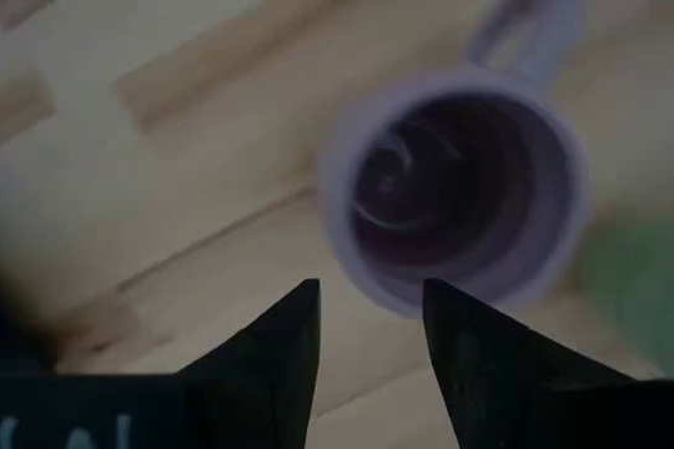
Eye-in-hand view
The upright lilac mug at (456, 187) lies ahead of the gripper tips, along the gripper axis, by 9.3 centimeters.
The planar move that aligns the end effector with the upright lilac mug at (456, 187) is 4.6 centimeters to the right and 0.7 centimeters up.
